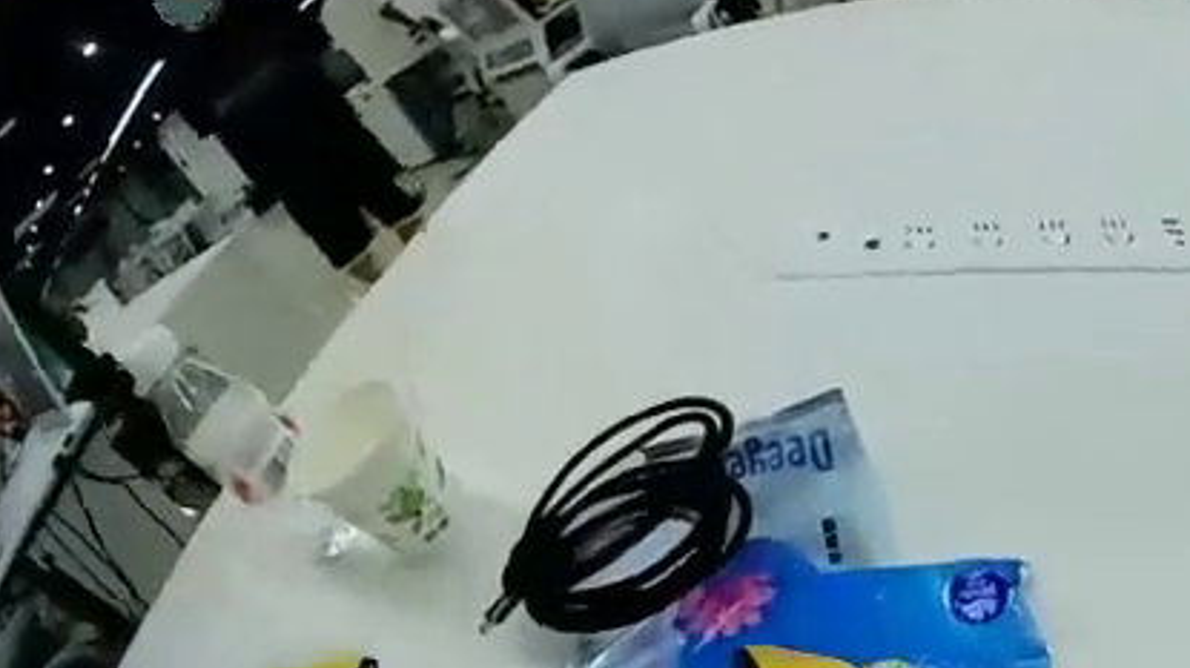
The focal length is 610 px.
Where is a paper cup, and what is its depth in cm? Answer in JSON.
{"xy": [365, 465], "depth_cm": 26.5}
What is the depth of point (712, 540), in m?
0.193
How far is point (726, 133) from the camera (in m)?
0.490
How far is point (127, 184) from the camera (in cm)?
414.9
